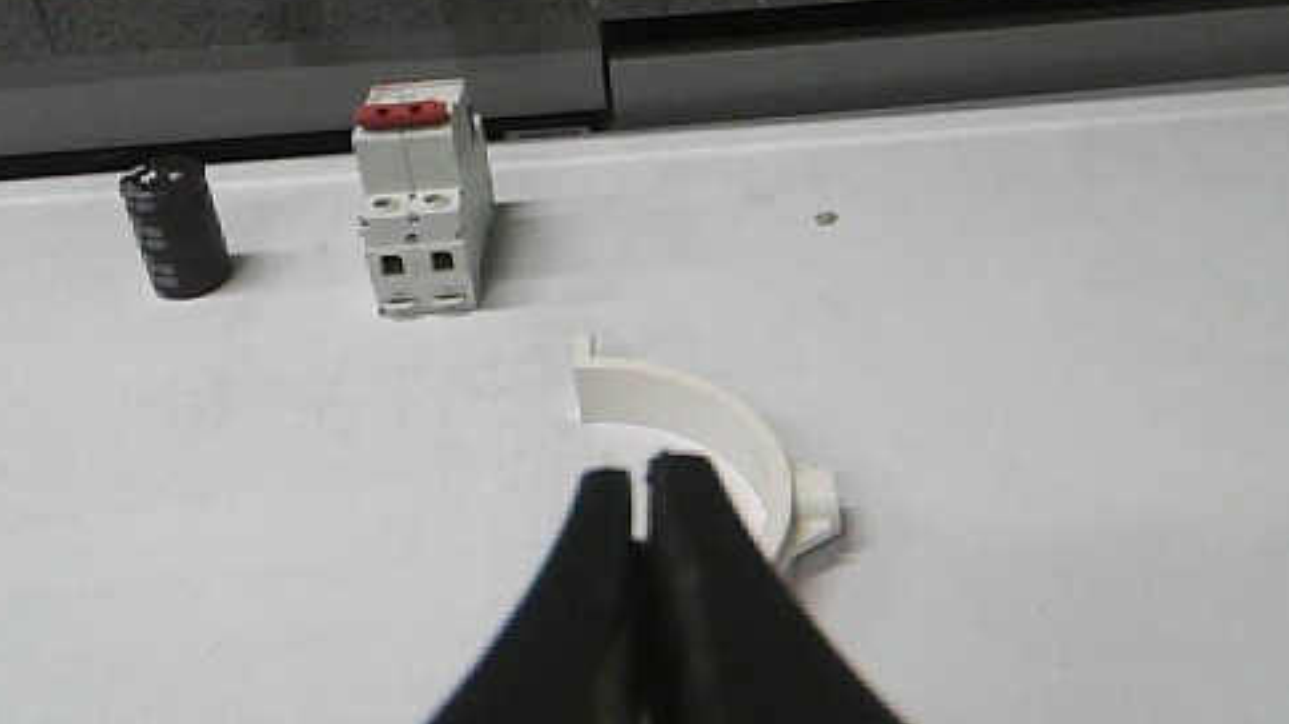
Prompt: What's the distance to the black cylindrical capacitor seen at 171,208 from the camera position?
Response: Around 47.9 centimetres.

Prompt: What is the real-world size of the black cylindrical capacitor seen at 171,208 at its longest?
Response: Around 5.2 centimetres.

